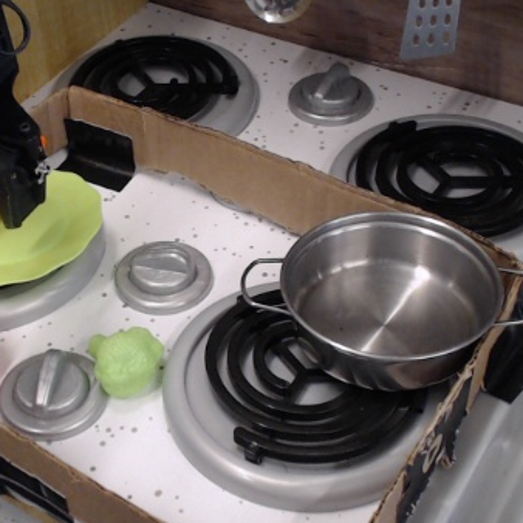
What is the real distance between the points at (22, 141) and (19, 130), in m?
0.007
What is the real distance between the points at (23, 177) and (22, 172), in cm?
0.3
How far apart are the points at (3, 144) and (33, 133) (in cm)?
2.1
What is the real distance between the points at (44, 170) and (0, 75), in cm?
5.0
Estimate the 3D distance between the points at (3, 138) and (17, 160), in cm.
1.7
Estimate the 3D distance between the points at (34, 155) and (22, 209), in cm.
4.7
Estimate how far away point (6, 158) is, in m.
0.436
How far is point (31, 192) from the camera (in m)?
0.476
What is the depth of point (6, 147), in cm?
43.6
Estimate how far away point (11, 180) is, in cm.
44.2
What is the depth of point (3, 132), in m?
0.426
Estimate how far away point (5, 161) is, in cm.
43.5
